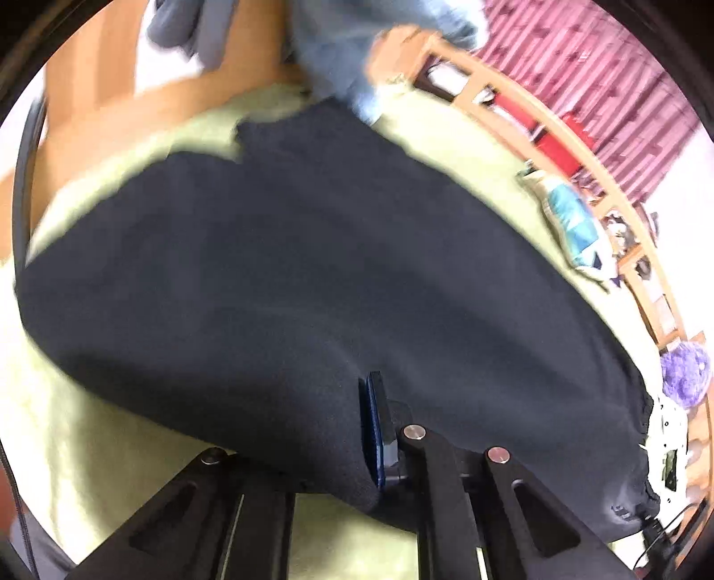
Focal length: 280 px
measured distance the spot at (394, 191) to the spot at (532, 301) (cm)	21.3
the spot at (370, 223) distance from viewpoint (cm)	23.0
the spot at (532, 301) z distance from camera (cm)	28.9
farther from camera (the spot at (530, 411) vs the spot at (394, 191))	spot at (394, 191)
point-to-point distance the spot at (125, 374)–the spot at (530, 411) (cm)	29.5
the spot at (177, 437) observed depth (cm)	10.4
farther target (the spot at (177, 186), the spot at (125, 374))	spot at (177, 186)
